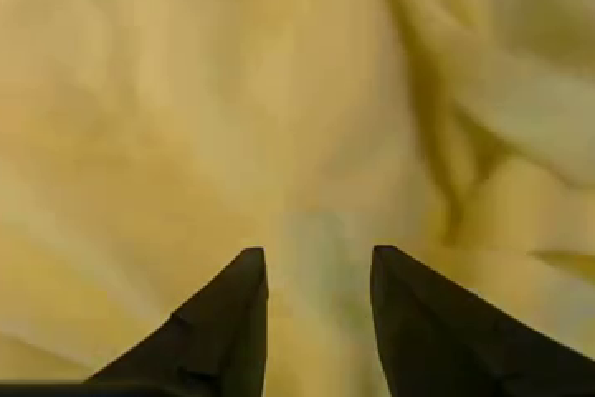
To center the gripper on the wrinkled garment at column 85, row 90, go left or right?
Left
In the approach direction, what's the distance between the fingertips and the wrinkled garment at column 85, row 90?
9.6 centimetres
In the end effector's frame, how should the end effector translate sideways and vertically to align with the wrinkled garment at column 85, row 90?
Left 7.5 centimetres, up 2.3 centimetres
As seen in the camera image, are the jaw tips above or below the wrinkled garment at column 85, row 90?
Below
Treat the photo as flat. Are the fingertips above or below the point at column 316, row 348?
Above
